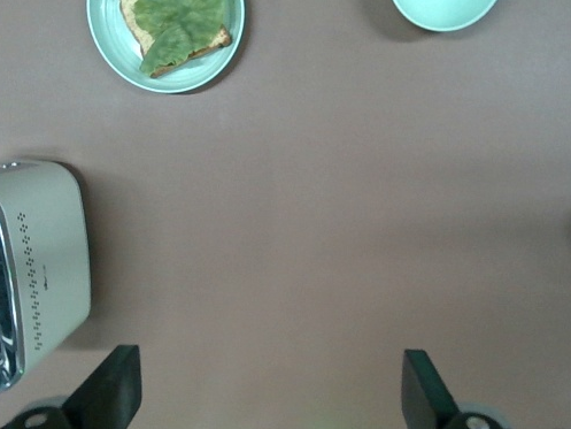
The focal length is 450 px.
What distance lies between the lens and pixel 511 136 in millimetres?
579

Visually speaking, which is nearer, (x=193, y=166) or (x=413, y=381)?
(x=413, y=381)

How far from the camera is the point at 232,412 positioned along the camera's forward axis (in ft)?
2.311

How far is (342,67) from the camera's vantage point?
0.574 meters

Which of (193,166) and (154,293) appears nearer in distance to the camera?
(193,166)

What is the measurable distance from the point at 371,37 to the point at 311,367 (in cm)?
47.8

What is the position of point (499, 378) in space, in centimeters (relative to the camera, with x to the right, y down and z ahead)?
(32.1, 24.7, 65.9)

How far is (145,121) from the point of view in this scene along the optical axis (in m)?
0.609

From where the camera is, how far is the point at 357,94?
22.86 inches

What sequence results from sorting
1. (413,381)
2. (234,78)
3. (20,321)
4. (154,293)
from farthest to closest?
(154,293), (234,78), (20,321), (413,381)

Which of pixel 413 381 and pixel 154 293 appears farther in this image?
pixel 154 293

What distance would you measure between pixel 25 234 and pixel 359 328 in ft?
1.479

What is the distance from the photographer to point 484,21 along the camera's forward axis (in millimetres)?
549

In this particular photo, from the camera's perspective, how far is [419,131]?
58.6 centimetres

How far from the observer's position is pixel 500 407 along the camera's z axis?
66.9 cm

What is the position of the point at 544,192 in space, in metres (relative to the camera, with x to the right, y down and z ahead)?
(0.353, -0.030, 0.592)

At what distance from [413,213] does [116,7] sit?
47.3 cm

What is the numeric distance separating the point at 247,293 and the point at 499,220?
14.59 inches

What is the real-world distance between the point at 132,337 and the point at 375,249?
389 mm

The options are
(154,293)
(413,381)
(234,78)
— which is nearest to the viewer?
(413,381)

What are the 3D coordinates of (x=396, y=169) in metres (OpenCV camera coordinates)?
(0.151, -0.061, 0.599)

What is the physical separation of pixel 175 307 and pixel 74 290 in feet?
0.462

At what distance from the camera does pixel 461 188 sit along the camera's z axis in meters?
0.599
